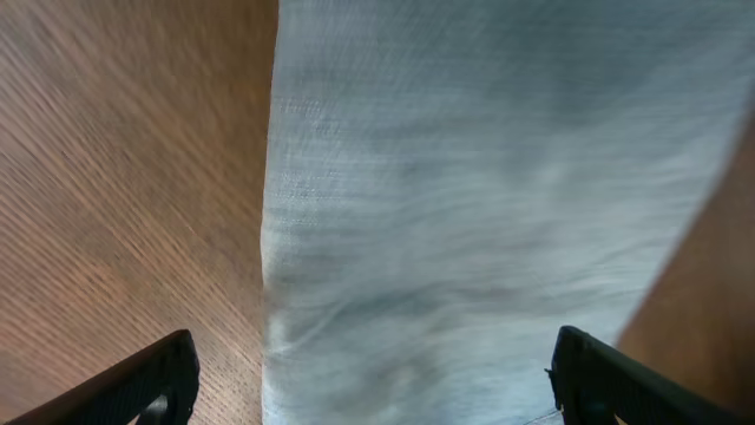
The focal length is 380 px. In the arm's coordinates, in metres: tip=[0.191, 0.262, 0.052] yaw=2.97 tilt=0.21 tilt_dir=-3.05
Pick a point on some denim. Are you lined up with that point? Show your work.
Denim: pixel (504, 131)
Where the gripper would land: (344, 235)
Offset right in the picture ~ 0.065 m
Offset up in the picture ~ 0.040 m
Picture right, in the arm's axes = (cos(yaw), sin(yaw)) = (cos(2.97), sin(2.97)) = (-0.985, 0.171)
Picture up, in the arm's axes = (-sin(yaw), cos(yaw)) = (-0.171, -0.985)
Move = offset right * picture right + offset up * picture up = 0.065 * (-0.985, 0.171) + 0.040 * (-0.171, -0.985) = (-0.071, -0.028) m
Target = tip + move = (0.191, 0.262) + (-0.071, -0.028) = (0.120, 0.234) m
Distance to move = sqrt((-0.071)**2 + (-0.028)**2) = 0.076 m
Lined up (within 0.02 m)? 0.076 >= 0.02, so no
